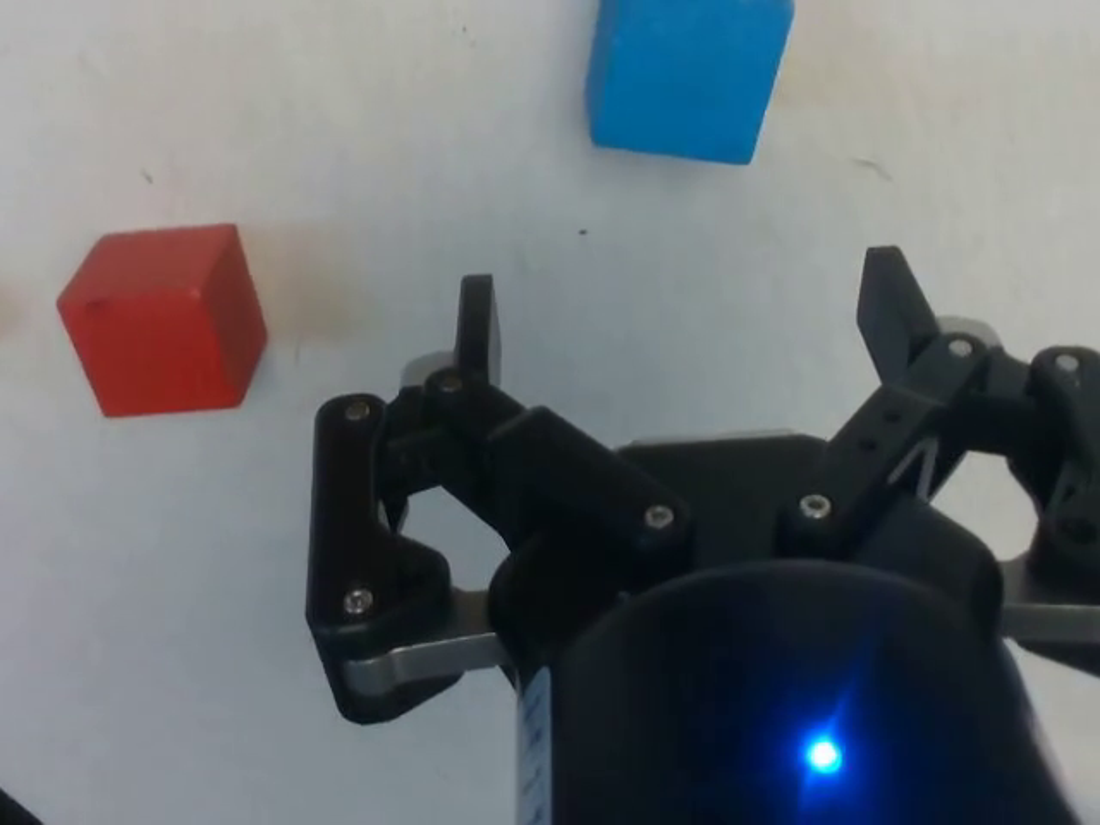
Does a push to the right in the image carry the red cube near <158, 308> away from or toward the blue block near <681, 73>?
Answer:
toward
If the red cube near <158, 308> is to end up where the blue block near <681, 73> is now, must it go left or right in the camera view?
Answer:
right
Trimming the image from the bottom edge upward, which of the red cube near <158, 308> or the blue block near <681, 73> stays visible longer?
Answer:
the blue block
